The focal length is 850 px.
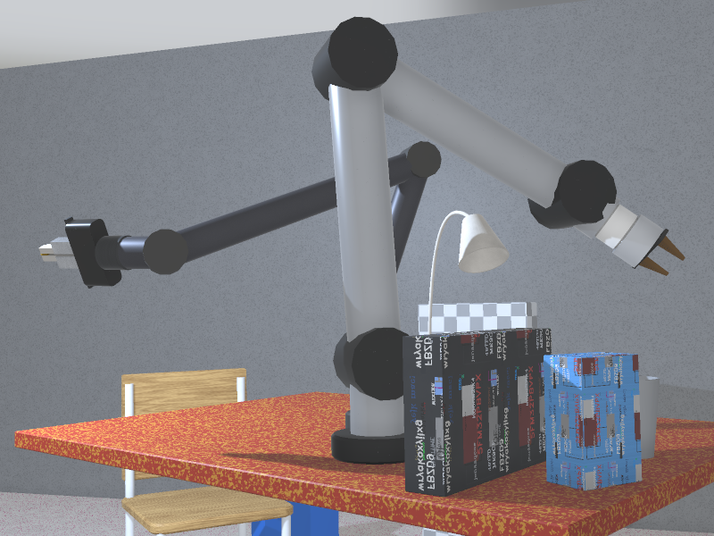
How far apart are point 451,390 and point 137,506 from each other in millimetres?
1858

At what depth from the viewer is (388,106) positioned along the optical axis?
1.281 meters

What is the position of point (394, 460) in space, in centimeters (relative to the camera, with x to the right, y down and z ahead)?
(5.3, 27.0, 119.3)

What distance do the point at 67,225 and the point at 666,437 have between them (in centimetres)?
101.2

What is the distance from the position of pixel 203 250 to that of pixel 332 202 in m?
0.247

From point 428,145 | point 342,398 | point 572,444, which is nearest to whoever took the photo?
point 572,444

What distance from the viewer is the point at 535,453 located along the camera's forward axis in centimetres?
117.1

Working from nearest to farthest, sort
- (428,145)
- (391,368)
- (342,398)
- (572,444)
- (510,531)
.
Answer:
(510,531) < (572,444) < (391,368) < (428,145) < (342,398)

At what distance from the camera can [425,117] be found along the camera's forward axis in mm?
1291

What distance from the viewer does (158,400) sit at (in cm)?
278.3

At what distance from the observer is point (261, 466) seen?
119.1 cm

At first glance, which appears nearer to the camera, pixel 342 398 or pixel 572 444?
pixel 572 444

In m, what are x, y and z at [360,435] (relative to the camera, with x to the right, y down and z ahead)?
(0.005, 0.242, 1.229)

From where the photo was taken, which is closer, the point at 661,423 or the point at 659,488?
the point at 659,488

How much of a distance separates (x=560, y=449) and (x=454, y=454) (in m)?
0.137

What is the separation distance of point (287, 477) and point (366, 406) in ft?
0.554

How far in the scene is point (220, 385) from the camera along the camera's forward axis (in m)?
2.883

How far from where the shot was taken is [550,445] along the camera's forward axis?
1.055 meters

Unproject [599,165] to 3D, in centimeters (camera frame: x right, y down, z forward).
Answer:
(39.6, -16.7, 139.0)

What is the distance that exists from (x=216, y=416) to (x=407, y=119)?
0.777 metres

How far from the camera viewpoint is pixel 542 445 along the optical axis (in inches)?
46.75

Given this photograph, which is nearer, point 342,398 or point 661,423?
point 661,423

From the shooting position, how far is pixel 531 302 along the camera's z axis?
293.6cm
